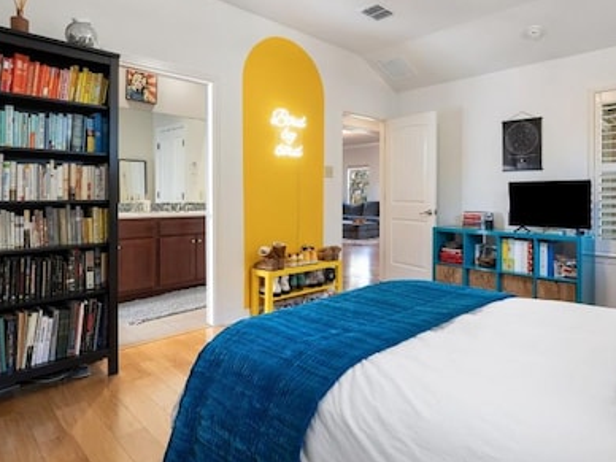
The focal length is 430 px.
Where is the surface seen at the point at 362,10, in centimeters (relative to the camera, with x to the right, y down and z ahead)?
(49, -193, 356)

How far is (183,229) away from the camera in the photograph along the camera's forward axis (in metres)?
5.00

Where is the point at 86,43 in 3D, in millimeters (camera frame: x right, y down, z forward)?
(-1308, -1134, 2639)

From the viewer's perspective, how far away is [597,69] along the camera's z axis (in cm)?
355

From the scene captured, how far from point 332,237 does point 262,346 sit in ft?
10.3

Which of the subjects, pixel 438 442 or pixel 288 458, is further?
pixel 288 458

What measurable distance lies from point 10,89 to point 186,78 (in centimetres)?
129

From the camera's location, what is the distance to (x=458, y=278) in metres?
4.39

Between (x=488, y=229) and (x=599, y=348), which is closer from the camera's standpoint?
(x=599, y=348)

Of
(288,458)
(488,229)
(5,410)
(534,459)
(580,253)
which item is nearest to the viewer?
(534,459)

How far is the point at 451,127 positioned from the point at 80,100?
366cm

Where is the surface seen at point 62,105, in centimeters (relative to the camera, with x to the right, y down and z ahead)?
(-148, -78, 274)

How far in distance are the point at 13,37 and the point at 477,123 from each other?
4025 millimetres

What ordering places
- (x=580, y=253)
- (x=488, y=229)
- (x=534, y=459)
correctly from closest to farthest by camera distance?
(x=534, y=459) → (x=580, y=253) → (x=488, y=229)

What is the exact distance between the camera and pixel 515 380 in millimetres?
1171

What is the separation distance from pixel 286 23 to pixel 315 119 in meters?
0.96

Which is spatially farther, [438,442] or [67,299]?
[67,299]

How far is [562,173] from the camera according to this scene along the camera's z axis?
12.7 feet

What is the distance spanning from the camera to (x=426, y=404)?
43.9 inches

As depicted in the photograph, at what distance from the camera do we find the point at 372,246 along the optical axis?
9.05 m

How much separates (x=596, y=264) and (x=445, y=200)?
1.68 m

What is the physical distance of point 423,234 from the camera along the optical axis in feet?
15.6

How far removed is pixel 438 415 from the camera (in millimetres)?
1069
